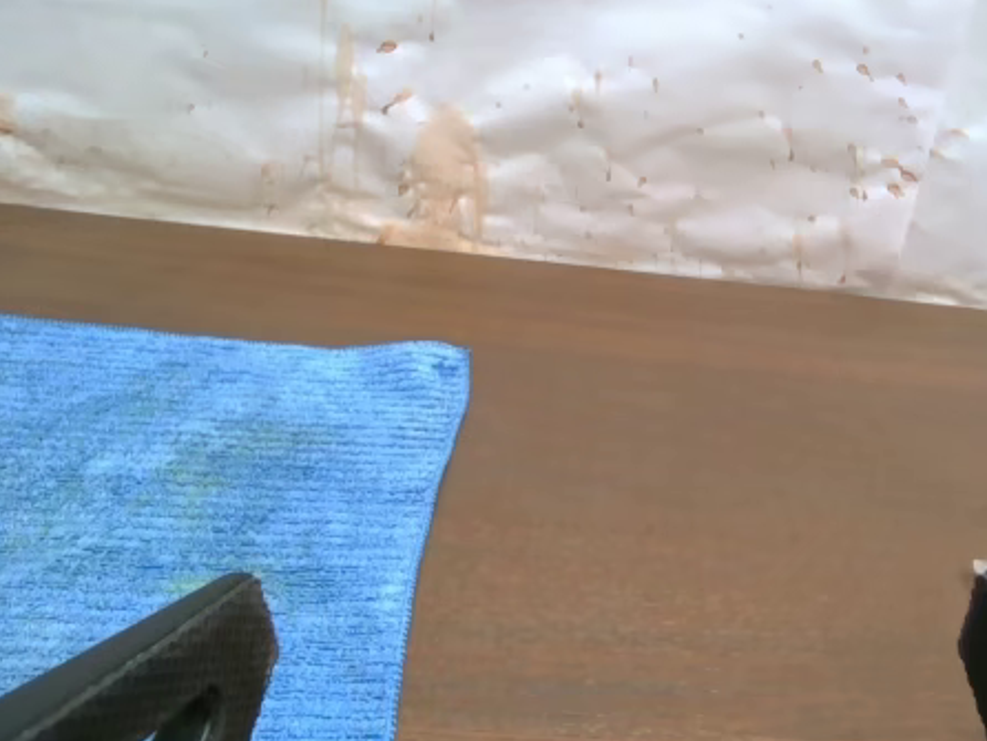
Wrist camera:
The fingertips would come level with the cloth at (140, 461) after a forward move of 20.4 centimeters.
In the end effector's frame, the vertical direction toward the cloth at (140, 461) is down.
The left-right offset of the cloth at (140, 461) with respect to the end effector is 24.0 centimeters to the left.
